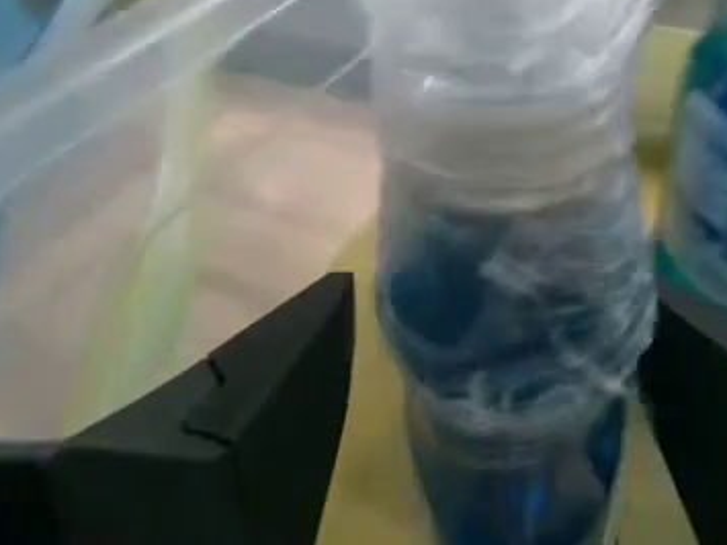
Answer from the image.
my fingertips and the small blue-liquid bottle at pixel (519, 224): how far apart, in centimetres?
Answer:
Roughly 3.4 cm.
